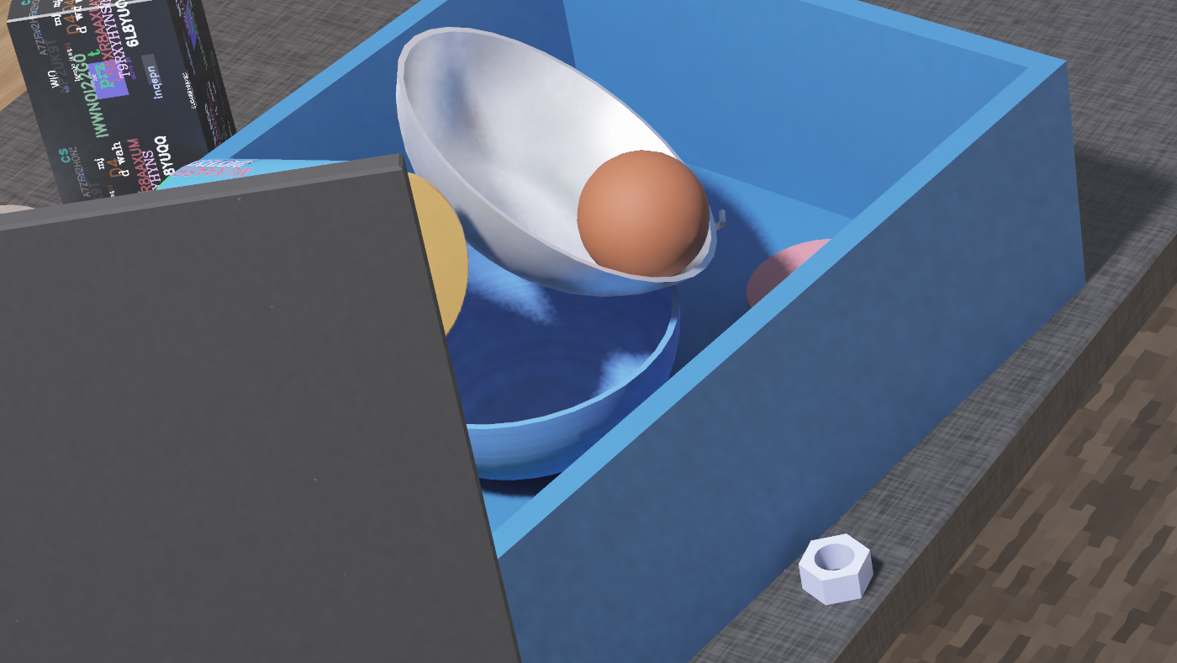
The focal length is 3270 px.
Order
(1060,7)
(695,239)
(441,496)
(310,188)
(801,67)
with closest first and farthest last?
(310,188)
(441,496)
(695,239)
(801,67)
(1060,7)

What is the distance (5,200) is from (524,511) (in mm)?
550

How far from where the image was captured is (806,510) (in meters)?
1.35

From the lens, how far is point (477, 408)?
57.41 inches

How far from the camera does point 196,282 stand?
3.006 feet

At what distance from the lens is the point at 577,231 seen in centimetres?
144.4

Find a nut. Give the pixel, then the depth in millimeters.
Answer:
[832,559], 1341 millimeters

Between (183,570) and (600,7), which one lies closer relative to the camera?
(183,570)

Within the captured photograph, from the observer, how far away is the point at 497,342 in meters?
1.48

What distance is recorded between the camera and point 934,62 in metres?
1.44

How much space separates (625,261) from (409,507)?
42.4 cm

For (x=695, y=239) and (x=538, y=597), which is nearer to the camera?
(x=538, y=597)

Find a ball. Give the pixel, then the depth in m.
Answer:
(643, 214), 1.368 m

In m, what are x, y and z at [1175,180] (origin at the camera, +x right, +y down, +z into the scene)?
(0.274, -0.070, 1.524)

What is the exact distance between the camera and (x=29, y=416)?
94.2 centimetres

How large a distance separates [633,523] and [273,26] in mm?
598

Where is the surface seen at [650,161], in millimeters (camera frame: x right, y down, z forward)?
(26, -72, 1380)

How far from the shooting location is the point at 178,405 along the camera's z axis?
94.2 cm

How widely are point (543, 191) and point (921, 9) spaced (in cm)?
31.2
